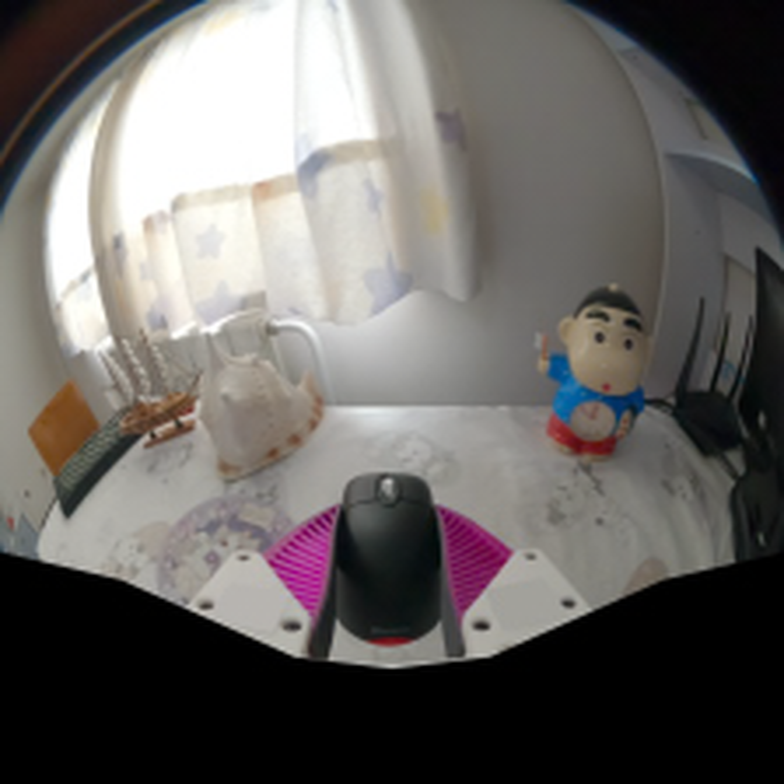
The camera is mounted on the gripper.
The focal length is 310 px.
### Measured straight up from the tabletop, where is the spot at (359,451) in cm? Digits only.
0

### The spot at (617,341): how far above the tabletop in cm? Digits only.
18

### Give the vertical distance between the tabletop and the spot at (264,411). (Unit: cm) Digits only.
8

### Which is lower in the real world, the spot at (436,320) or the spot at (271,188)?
spot at (436,320)

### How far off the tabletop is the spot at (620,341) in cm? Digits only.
18

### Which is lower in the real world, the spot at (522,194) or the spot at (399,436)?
spot at (399,436)

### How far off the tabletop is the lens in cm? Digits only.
31

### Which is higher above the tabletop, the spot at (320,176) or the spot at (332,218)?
spot at (320,176)

